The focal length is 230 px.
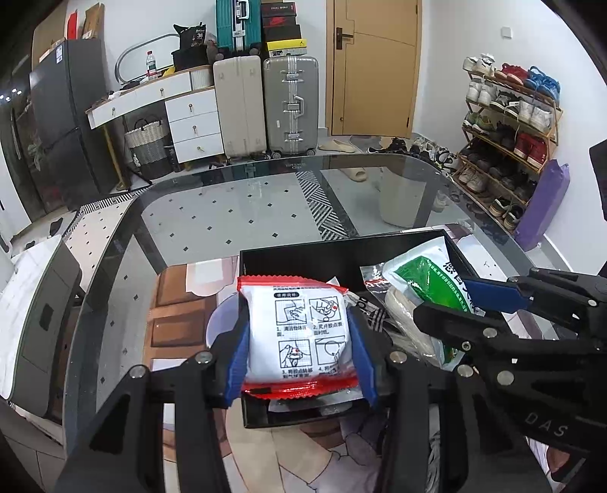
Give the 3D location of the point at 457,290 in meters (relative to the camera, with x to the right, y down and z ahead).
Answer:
(0.096, 0.024, 0.120)

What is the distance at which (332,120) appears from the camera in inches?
72.10

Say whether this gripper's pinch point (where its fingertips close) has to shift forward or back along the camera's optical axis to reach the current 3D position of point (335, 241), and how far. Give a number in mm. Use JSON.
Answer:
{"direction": "forward", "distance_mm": 37}

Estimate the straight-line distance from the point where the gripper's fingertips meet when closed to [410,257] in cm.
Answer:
7.4

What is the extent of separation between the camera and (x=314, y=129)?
4.612 ft

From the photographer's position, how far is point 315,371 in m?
0.094

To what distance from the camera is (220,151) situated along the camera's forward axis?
1.415 meters

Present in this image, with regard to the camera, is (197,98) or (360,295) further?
(197,98)

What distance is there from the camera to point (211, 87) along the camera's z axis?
3.582 feet

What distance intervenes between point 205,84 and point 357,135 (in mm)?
1430

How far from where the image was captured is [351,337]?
10.3 cm

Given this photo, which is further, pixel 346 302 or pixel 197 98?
pixel 197 98

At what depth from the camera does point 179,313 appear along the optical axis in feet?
0.667

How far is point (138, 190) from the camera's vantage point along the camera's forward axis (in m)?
1.348

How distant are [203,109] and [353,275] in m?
1.501

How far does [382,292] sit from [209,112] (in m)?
1.522

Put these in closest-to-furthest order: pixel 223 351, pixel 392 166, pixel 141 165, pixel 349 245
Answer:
pixel 223 351, pixel 349 245, pixel 392 166, pixel 141 165

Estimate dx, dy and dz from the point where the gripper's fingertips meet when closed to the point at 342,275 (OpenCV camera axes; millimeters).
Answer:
(34, -16, 60)

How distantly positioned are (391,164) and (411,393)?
0.561 meters

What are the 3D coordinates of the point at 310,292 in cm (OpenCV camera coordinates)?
(0.4, 2.0, 11.2)

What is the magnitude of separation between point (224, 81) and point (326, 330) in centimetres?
152.0

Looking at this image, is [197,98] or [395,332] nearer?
[395,332]

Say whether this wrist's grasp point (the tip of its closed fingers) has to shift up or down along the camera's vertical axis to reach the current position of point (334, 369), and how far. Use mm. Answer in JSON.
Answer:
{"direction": "down", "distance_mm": 19}

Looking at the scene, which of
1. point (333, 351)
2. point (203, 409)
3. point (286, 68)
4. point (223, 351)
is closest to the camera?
point (203, 409)

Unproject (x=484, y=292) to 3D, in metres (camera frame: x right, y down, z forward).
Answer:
(0.113, 0.025, 0.110)

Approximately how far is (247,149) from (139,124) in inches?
41.89

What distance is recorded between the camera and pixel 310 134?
1.421 meters
